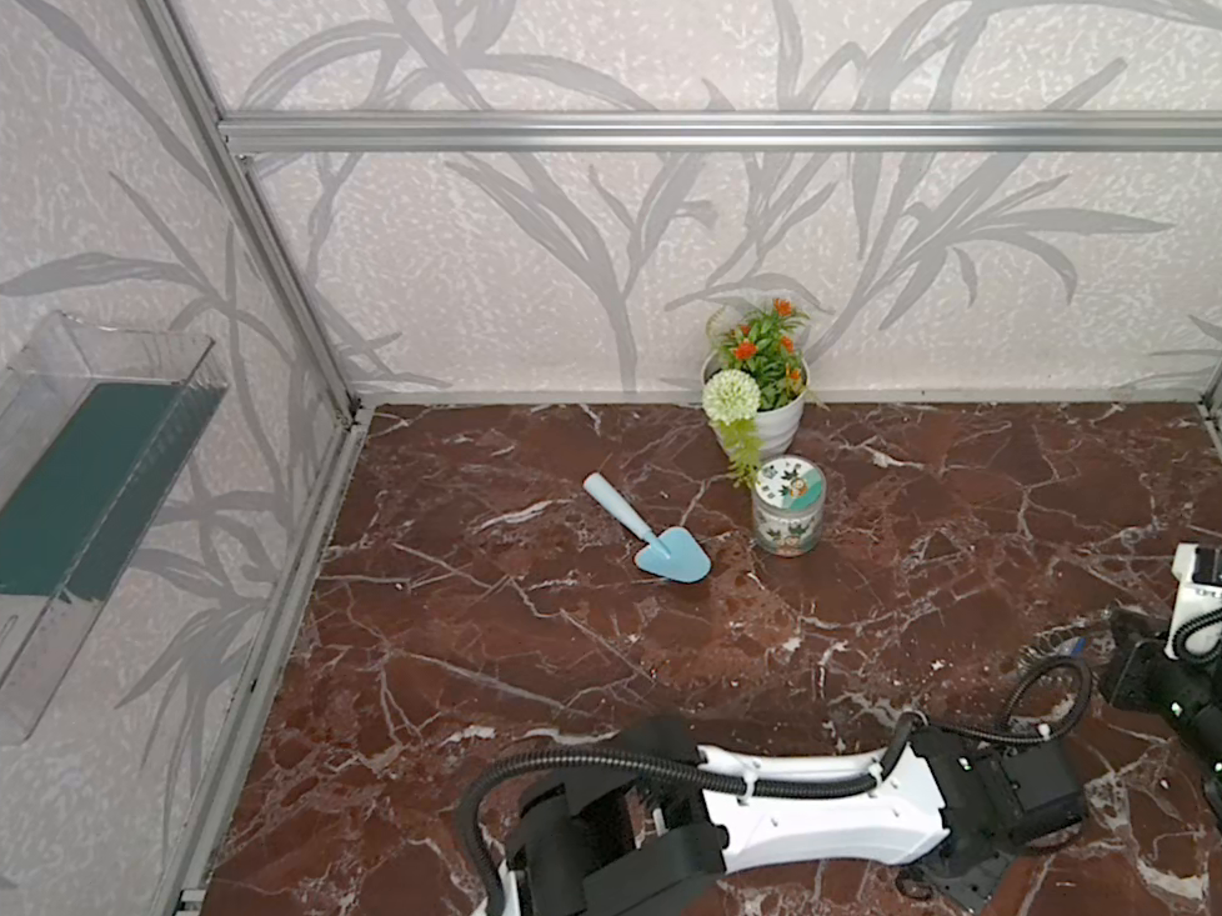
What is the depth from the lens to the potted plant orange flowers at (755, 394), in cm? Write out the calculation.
Edges: (755, 313), (755, 474)
True size: about 19.0 cm
Size in the image = 474 - 313 = 161 px
Focal length: about 920 px
Depth = focal length * true size / size in the image = 920 * 19.0 / 161 = 108.6 cm
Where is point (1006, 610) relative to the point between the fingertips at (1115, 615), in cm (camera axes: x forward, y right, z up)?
21.8, -3.5, -2.6
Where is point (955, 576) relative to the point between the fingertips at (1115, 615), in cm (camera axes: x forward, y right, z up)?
24.8, -8.5, 0.9
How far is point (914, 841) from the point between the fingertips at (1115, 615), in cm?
34.5
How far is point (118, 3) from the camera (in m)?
0.836
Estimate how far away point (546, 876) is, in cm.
49.6
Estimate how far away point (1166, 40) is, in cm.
93.0
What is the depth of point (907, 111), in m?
0.980
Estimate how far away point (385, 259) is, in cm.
111.2
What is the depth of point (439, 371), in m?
1.254
